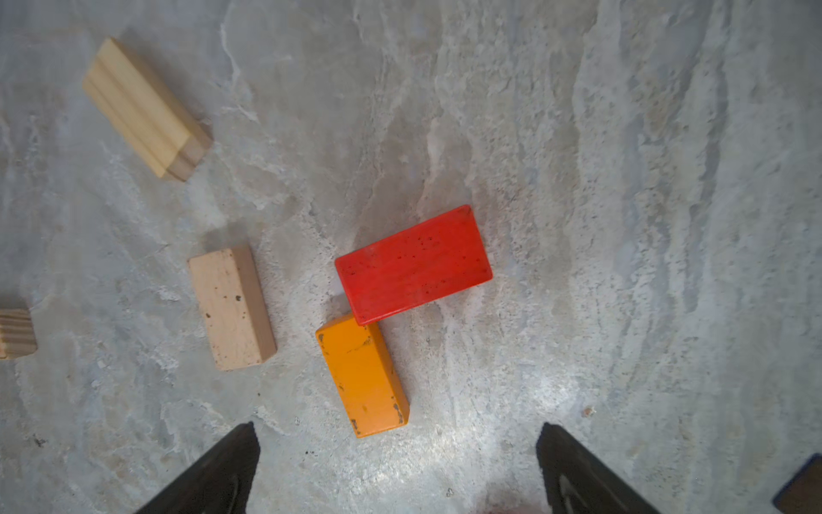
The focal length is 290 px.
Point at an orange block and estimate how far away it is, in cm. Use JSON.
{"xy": [362, 375], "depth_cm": 14.5}
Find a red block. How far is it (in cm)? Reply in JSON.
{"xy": [414, 264], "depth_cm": 11.8}
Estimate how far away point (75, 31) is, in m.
0.159
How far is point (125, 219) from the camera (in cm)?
17.2
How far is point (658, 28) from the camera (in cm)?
11.6
